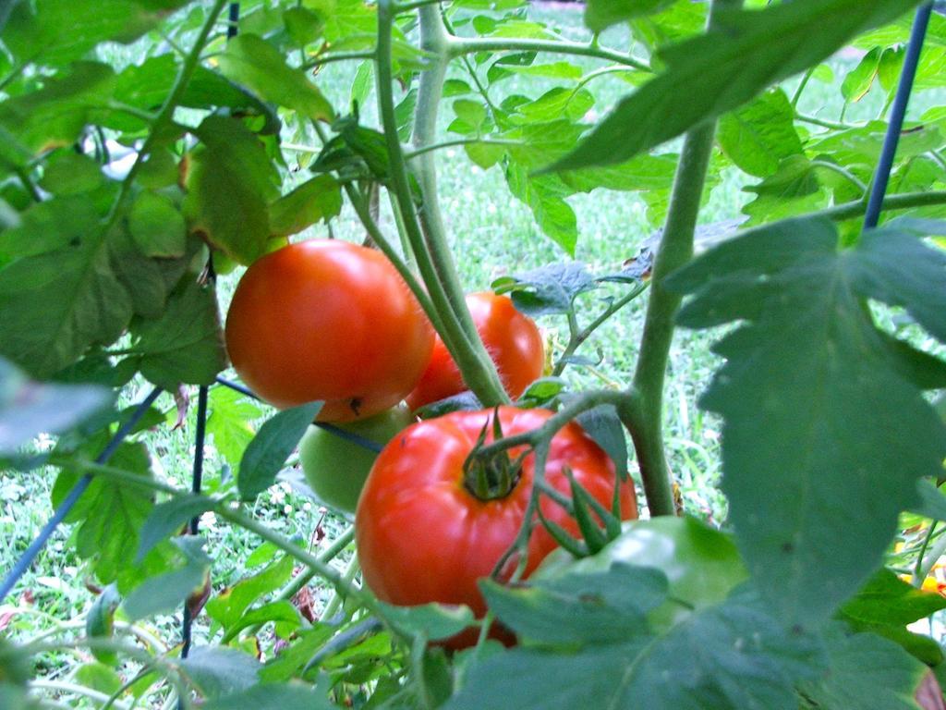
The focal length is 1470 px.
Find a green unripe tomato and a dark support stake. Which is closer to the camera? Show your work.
Green unripe tomato: pixel (346, 457), depth ≈ 58.8 cm
Dark support stake: pixel (196, 489), depth ≈ 51.7 cm
Depths: 51.7 < 58.8
Closer to the camera: dark support stake
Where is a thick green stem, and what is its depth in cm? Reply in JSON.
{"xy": [664, 317], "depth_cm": 49.9}
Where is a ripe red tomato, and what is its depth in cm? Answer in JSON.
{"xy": [457, 522], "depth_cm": 46.5}
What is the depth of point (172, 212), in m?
0.49
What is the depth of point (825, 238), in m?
0.38
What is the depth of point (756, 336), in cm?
36.5
